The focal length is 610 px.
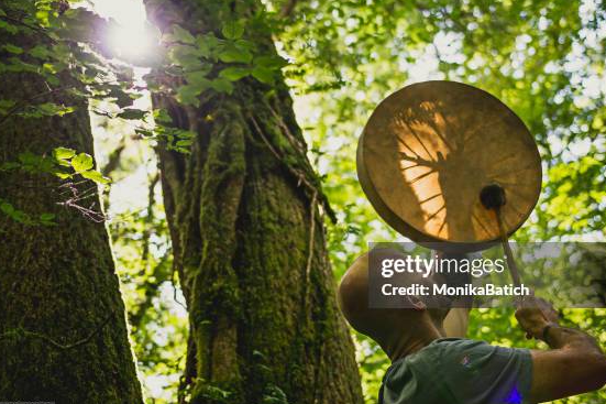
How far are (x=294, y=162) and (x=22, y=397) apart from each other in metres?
2.30

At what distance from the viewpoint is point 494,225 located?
2.59 m

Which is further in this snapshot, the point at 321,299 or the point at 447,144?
the point at 321,299

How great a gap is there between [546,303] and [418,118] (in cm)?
99

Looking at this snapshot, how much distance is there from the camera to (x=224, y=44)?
268 centimetres

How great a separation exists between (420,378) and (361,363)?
18.6 ft

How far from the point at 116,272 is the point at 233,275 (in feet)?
2.53

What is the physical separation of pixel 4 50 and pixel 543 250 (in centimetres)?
562

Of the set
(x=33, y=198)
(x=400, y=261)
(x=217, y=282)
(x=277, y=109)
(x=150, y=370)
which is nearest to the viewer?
(x=400, y=261)

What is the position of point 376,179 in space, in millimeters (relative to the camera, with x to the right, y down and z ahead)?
(306, -91, 2513)

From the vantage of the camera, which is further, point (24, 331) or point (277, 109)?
point (277, 109)

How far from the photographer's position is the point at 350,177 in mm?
9165

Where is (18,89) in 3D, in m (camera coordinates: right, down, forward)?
(-1.57, -0.62, 3.35)

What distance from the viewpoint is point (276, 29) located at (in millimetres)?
4584

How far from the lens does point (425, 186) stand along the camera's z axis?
262cm

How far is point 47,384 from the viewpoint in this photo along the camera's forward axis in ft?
8.18

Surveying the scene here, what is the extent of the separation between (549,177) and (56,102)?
5409 millimetres

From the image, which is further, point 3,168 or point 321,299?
point 321,299

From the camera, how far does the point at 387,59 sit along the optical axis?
8.81m

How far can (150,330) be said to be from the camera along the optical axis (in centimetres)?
872

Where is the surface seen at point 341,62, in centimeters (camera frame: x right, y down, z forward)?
(44, -159, 688)

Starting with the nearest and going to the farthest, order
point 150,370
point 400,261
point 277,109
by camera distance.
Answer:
point 400,261, point 277,109, point 150,370

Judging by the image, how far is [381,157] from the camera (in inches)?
102
